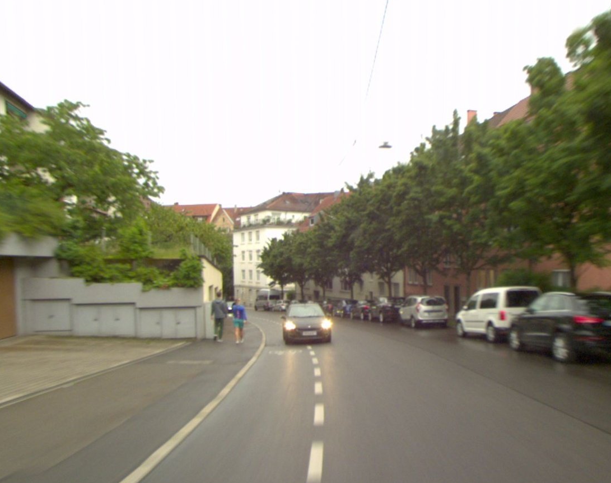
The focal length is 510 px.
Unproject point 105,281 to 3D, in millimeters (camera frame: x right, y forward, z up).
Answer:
(-7009, 18987, -1528)

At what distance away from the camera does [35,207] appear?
1749cm

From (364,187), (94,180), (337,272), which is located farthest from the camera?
(337,272)

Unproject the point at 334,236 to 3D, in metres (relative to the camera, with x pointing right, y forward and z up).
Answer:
(2.59, 41.36, 0.25)

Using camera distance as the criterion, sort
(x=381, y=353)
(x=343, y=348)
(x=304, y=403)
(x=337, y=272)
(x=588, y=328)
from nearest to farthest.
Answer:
(x=304, y=403), (x=588, y=328), (x=381, y=353), (x=343, y=348), (x=337, y=272)

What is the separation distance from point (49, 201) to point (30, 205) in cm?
395

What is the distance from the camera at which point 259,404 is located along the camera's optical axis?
26.3 ft

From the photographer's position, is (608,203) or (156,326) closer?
(608,203)

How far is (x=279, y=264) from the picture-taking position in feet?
203

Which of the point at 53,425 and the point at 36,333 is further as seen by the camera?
the point at 36,333

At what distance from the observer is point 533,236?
57.6ft

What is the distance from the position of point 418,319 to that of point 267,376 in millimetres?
14936

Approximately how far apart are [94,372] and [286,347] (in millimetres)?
7367

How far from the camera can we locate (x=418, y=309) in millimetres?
24361

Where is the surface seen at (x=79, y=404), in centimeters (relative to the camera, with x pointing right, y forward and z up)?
(-347, 810, -257)

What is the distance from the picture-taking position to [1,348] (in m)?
15.7

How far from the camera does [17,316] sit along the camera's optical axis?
57.5ft

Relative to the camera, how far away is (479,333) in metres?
16.8

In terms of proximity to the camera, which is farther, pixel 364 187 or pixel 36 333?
pixel 364 187

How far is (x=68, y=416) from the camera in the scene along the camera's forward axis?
7.27 metres

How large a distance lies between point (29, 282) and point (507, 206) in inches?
625

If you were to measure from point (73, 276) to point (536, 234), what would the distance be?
16264mm

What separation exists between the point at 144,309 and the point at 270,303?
48688 millimetres
